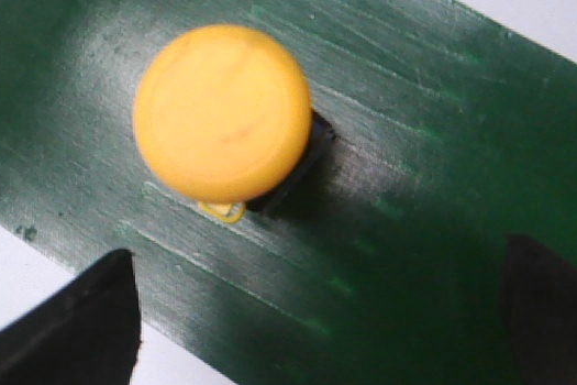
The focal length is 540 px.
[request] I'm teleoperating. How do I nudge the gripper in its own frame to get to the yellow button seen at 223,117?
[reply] left by 0.8 in; up by 1.4 in; forward by 0.2 in
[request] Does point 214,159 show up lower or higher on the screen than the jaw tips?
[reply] higher
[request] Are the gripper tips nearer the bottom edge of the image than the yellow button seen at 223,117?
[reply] yes
